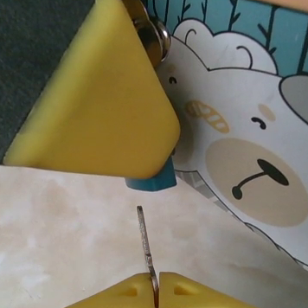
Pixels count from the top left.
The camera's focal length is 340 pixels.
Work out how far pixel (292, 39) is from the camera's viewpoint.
It's about 6.2 centimeters away.
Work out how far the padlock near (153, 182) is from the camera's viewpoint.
It's about 8.9 centimeters away.
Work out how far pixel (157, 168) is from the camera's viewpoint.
It's about 8.5 centimeters away.
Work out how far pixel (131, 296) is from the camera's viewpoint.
It's about 7.7 centimeters away.
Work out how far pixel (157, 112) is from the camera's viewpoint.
It's about 7.7 centimeters away.
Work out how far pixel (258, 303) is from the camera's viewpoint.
It's about 13.2 centimeters away.
